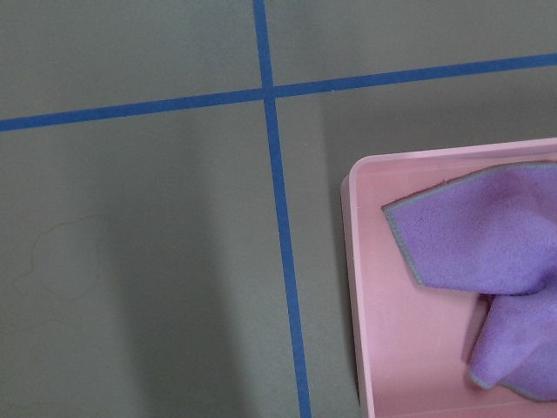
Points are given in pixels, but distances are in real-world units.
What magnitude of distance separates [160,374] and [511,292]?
31.2cm

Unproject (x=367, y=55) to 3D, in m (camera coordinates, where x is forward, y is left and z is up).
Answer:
(0.355, -0.078, 0.134)

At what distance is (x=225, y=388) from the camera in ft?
1.21

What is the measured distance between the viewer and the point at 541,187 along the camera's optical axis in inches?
13.82

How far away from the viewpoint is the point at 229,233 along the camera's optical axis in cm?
36.2

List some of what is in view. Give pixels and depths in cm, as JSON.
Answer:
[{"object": "crumpled purple cloth", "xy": [487, 234], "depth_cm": 33.5}]

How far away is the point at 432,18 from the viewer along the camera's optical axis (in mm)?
353

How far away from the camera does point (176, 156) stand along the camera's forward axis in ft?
1.18

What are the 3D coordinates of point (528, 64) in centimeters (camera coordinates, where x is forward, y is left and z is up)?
(35.5, -22.0, 12.7)

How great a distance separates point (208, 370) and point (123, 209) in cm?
16.5

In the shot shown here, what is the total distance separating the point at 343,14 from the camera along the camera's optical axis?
1.158 ft

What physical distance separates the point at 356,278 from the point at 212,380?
0.19 m

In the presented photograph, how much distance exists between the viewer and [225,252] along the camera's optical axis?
1.190ft

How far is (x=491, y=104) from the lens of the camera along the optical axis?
0.36 meters

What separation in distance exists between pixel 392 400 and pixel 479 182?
0.689 feet

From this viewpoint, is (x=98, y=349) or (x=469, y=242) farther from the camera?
(x=98, y=349)

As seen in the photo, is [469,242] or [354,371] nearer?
[469,242]
